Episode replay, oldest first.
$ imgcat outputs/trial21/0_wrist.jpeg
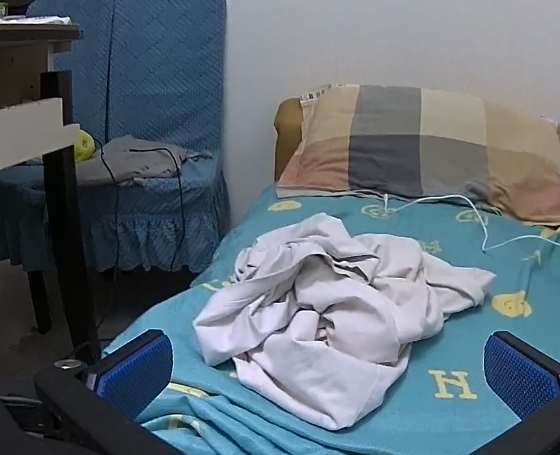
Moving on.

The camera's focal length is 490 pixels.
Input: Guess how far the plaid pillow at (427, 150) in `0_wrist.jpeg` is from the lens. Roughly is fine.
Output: Roughly 113 cm.
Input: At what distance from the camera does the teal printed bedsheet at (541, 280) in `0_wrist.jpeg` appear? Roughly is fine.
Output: Roughly 71 cm.
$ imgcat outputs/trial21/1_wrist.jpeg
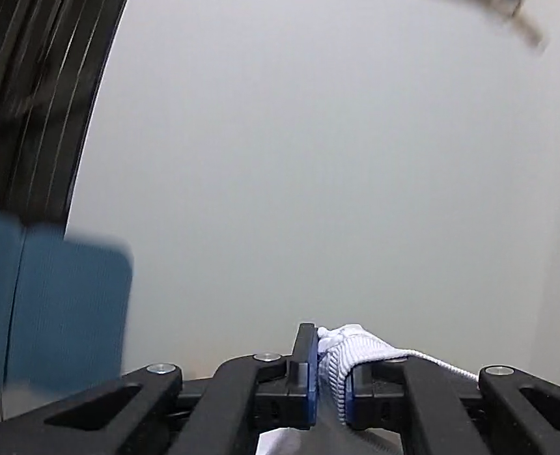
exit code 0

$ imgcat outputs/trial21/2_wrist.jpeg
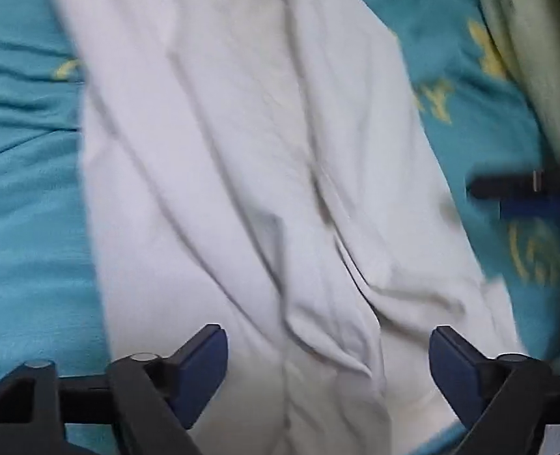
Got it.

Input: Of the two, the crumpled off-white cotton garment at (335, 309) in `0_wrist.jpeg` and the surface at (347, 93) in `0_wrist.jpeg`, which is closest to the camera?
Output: The crumpled off-white cotton garment at (335, 309) in `0_wrist.jpeg`.
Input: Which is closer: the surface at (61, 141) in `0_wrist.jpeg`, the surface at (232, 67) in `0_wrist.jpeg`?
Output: The surface at (61, 141) in `0_wrist.jpeg`.
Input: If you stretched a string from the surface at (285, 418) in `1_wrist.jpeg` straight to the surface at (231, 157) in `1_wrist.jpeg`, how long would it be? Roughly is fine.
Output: Roughly 139 cm.
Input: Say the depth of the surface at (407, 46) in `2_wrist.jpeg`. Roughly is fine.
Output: Roughly 34 cm.
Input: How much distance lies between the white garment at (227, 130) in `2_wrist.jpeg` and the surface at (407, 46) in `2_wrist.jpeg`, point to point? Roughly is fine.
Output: Roughly 17 cm.
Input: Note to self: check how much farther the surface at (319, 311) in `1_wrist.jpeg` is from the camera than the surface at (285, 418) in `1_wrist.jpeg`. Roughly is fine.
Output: Roughly 134 cm.
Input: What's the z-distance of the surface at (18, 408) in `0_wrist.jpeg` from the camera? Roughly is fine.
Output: Roughly 8 cm.
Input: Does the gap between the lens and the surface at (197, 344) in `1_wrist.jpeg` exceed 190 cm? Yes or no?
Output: No.
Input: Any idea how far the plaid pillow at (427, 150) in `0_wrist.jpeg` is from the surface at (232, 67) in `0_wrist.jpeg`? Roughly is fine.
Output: Roughly 67 cm.
